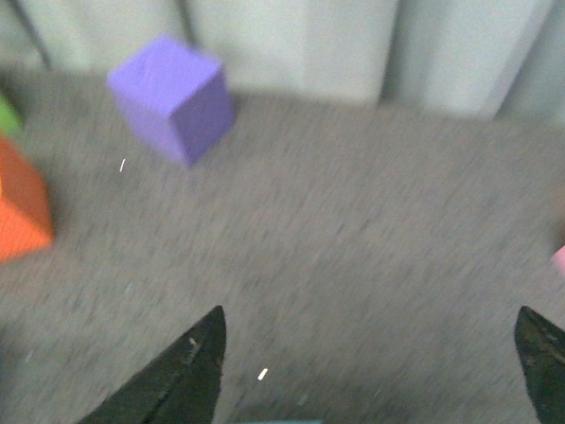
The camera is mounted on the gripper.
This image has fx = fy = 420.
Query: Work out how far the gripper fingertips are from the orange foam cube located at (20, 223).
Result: roughly 26.9 centimeters
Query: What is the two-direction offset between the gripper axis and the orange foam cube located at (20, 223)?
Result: left: 20.8 centimeters, down: 6.6 centimeters
